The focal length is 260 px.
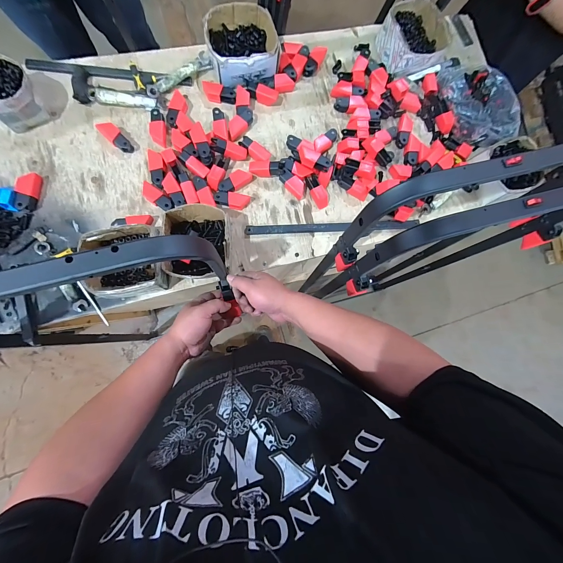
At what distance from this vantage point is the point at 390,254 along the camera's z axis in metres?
0.430

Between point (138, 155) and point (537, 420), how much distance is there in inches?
34.01

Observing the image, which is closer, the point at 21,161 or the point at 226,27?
the point at 21,161

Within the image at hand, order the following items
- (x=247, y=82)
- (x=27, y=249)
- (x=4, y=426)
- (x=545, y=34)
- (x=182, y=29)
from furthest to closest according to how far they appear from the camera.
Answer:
1. (x=182, y=29)
2. (x=4, y=426)
3. (x=545, y=34)
4. (x=247, y=82)
5. (x=27, y=249)

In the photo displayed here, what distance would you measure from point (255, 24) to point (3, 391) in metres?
1.847

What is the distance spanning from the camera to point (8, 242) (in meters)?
0.594

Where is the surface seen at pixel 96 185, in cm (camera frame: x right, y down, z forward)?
(-44.7, -23.2, 63.8)

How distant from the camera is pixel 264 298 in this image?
453 mm

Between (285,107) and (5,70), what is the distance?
2.098ft

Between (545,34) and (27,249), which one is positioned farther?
(545,34)

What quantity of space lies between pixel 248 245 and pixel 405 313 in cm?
120.6

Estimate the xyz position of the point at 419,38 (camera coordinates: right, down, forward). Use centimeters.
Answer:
(41.9, -73.6, 79.9)

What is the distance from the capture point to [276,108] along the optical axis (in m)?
0.723

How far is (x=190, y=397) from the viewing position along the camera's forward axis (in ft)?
1.043

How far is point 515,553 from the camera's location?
0.480 feet

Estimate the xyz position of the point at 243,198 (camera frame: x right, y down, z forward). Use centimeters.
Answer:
(-9.5, -20.9, 66.1)

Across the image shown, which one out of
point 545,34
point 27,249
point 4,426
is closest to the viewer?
point 27,249

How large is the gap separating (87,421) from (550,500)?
440 millimetres

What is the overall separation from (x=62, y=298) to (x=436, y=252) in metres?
1.215

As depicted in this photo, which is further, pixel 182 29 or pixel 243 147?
pixel 182 29

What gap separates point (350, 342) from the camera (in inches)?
15.17

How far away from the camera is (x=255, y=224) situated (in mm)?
673

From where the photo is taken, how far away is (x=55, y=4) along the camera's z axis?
768 mm
